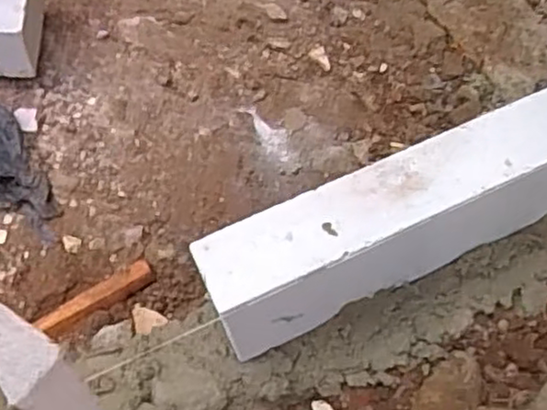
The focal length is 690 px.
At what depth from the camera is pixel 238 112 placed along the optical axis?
1.207 m

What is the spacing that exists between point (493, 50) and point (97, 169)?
74.6 cm

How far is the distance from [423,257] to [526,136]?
0.206m

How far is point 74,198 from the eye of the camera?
1.124 m

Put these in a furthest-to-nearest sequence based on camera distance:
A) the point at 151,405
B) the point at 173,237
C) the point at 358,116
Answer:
the point at 358,116 > the point at 173,237 > the point at 151,405

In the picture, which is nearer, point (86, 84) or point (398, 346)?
point (398, 346)

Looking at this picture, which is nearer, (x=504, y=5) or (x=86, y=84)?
(x=86, y=84)

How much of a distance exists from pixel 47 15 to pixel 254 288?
736 mm

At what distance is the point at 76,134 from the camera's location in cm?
116.6

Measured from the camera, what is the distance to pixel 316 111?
1.219 metres

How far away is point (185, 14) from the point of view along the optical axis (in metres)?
1.366

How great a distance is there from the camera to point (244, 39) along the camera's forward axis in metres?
1.320

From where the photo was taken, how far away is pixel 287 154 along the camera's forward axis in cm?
115.8

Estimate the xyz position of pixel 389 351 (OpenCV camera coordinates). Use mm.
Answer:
(163, 206, 967)

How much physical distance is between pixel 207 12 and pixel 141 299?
609mm

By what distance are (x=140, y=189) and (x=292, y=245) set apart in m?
0.396

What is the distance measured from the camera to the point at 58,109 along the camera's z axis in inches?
46.30

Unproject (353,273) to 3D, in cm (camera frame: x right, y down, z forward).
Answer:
(9.9, 8.5, 85.4)

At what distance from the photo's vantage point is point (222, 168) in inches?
44.90

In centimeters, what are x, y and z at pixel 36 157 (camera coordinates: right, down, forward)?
(-38.4, -7.7, 114.3)

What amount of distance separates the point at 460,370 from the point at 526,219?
0.768 feet

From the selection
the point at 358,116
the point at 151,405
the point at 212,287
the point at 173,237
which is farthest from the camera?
the point at 358,116
